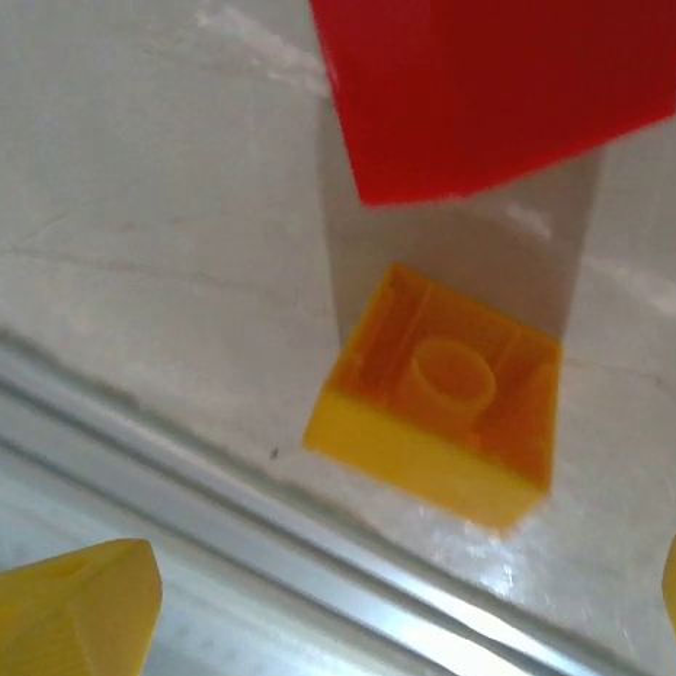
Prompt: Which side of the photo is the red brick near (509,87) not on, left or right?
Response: left

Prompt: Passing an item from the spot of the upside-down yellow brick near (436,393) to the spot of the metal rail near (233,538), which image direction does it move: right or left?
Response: left

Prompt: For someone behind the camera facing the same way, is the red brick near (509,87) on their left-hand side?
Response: no

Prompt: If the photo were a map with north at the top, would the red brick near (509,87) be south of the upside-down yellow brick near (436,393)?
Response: no

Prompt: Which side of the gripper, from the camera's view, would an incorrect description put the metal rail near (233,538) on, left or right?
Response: right

